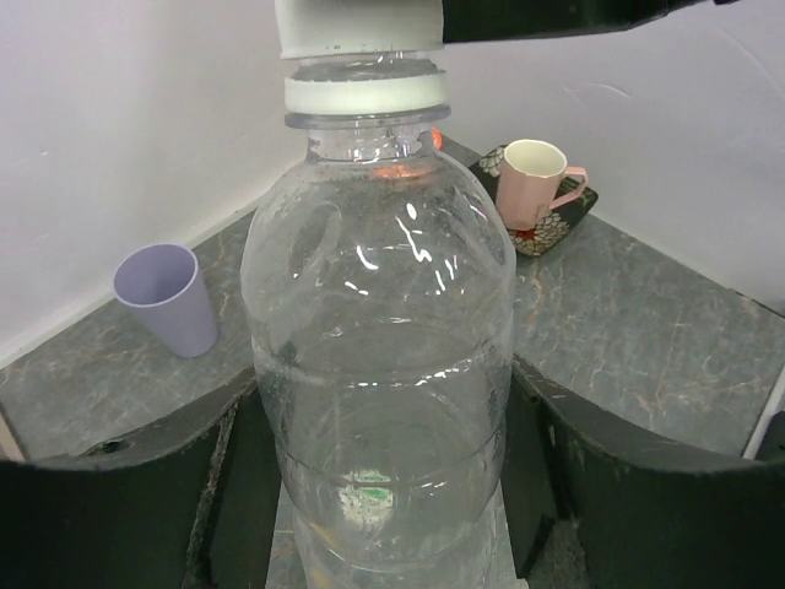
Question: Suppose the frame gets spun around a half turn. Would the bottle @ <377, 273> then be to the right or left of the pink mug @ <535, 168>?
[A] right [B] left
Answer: [A]

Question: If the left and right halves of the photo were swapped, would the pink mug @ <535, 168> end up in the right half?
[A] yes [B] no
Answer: [B]

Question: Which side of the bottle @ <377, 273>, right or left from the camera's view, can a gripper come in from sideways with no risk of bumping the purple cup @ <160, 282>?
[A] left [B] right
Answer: [B]

